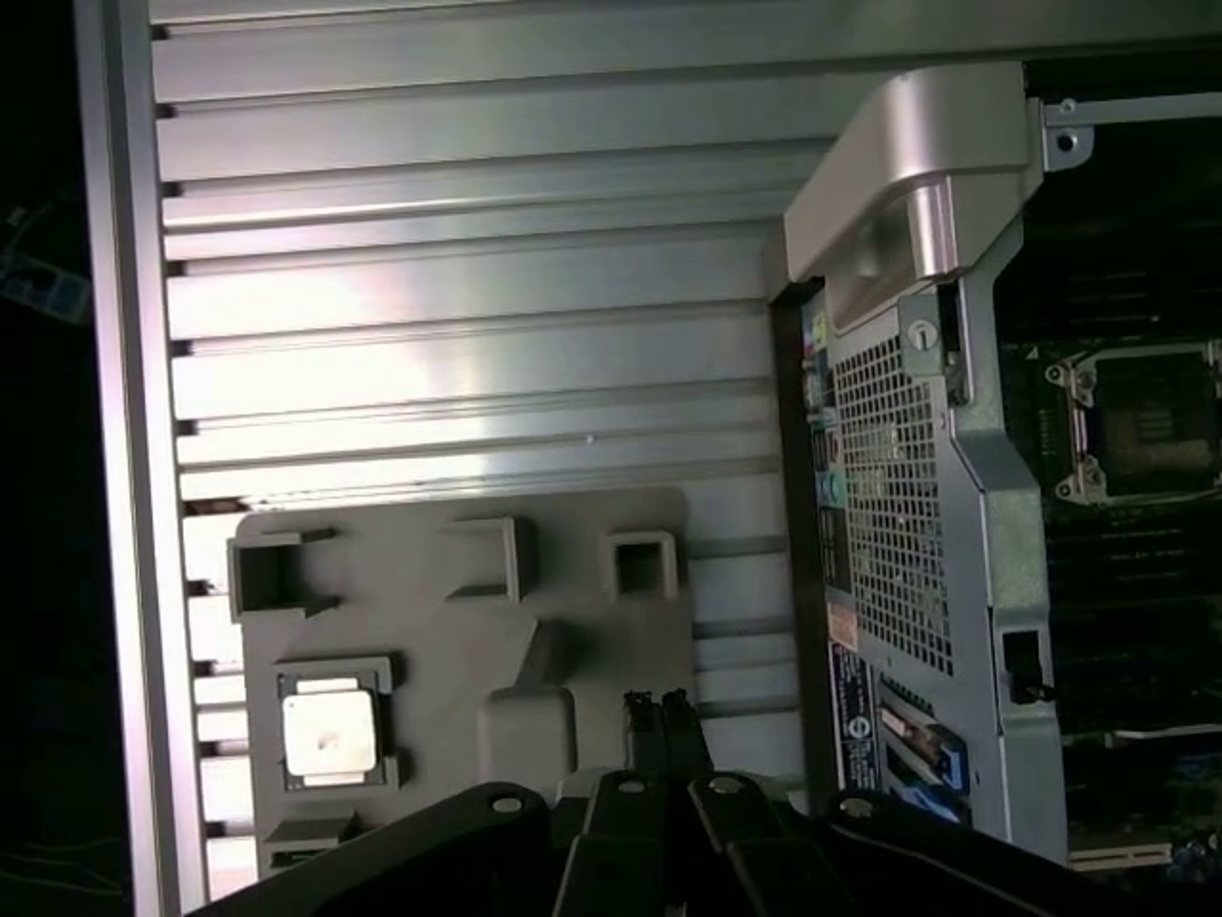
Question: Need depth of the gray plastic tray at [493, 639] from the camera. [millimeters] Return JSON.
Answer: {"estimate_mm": 366}

